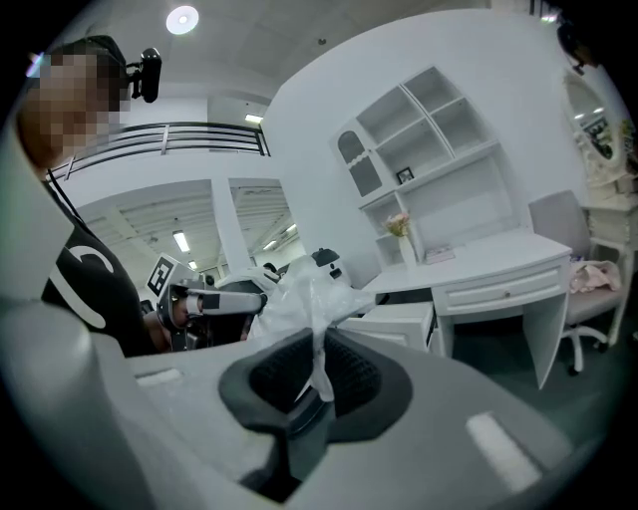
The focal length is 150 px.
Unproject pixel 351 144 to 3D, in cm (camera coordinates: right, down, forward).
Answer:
(25.1, -86.9, 102.4)

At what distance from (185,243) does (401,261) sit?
386.3cm

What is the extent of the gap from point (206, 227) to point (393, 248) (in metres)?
3.725

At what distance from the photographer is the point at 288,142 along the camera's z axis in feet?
6.311

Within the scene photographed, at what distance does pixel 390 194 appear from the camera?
0.945 meters

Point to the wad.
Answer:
(300, 298)

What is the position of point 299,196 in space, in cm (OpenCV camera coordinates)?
(-28.2, -80.9, 201.6)

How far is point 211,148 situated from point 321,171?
190.2cm

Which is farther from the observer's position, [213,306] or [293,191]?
[293,191]

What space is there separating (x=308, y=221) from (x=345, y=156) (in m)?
1.039

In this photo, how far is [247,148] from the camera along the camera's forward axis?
220.5 cm

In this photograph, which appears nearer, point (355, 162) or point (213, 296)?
point (213, 296)

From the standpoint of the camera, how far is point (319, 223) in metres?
1.873

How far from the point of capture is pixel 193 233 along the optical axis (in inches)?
114.90

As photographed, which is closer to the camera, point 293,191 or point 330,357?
point 330,357

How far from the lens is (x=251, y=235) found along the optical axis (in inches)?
162.76

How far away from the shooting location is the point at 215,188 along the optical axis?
5.170 ft

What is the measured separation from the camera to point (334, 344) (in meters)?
0.094
